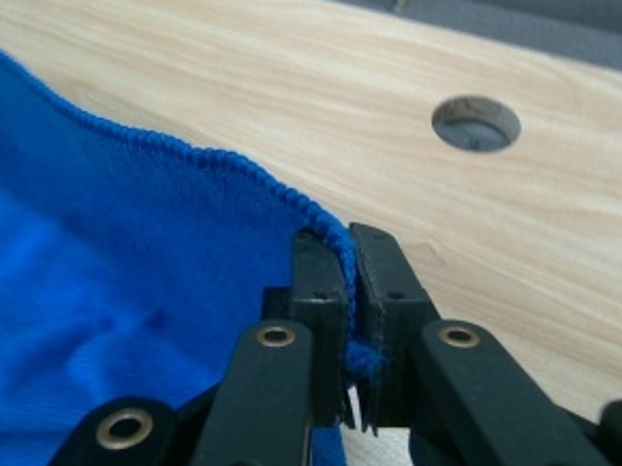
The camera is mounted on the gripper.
### What's the camera's distance to the blue cloth @ x=58, y=287?
A. 21.5 cm
B. 42.9 cm
A

### Please tell me the depth of the spot at x=597, y=366 as seen from the camera.
A. 18.7 cm
B. 38.7 cm
A

### For this image, determine the depth of the spot at x=88, y=37.
A. 35.6 cm
B. 18.5 cm
A

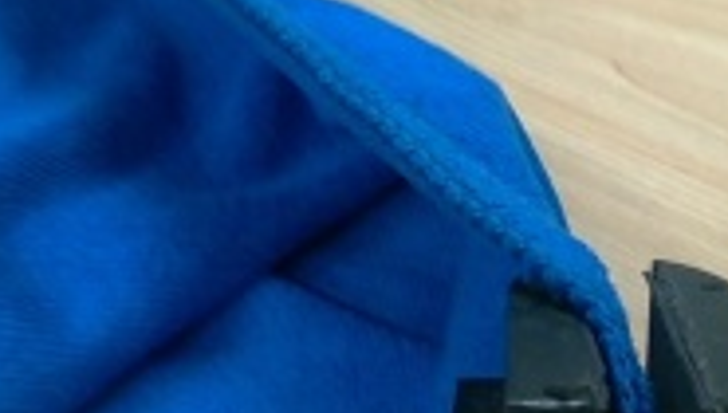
### What's the camera's distance to the fabric @ x=100, y=261?
A. 20.6 cm
B. 14.0 cm
A

### Please tell me the depth of the spot at x=651, y=84 as seen from the camera.
A. 25.0 cm
B. 12.6 cm
A

### For this image, determine the depth of the spot at x=316, y=245.
A. 11.7 cm
B. 21.8 cm
B

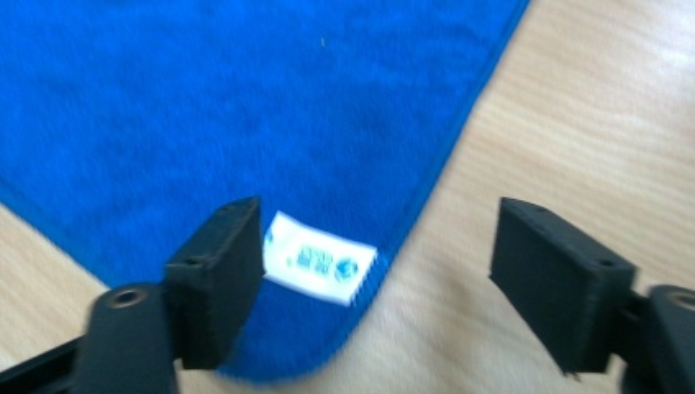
### What's the camera's distance to the small white label @ x=322, y=258?
A. 12.3 cm
B. 17.5 cm
C. 35.6 cm
D. 24.9 cm
A

### Please tell me the depth of the spot at x=645, y=102 as seen from the camera.
A. 16.5 cm
B. 28.8 cm
A

### For this image, determine the depth of the blue cloth @ x=246, y=107.
A. 34.0 cm
B. 22.6 cm
C. 15.0 cm
D. 51.2 cm
C

